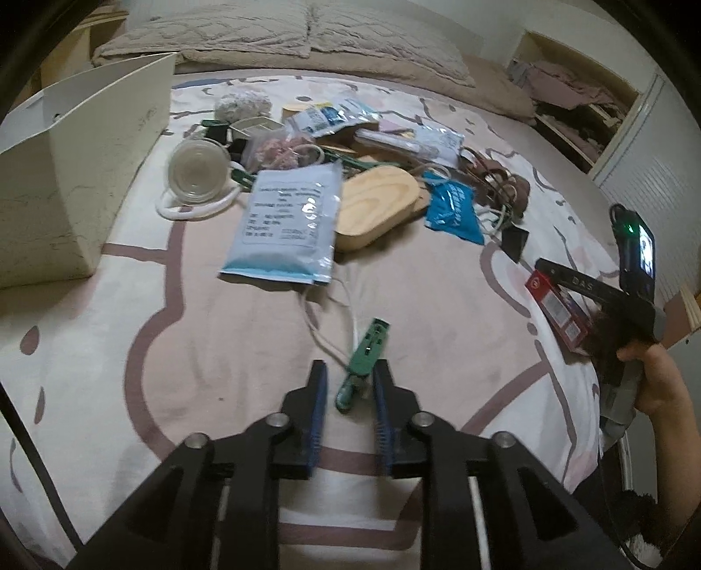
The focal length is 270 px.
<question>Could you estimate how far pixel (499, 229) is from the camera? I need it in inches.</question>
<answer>10.0 inches</answer>
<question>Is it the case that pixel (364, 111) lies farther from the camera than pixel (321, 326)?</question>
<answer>yes</answer>
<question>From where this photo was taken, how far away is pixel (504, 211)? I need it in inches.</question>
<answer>9.9 inches</answer>
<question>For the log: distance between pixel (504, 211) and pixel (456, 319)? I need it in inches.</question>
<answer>6.8 inches</answer>
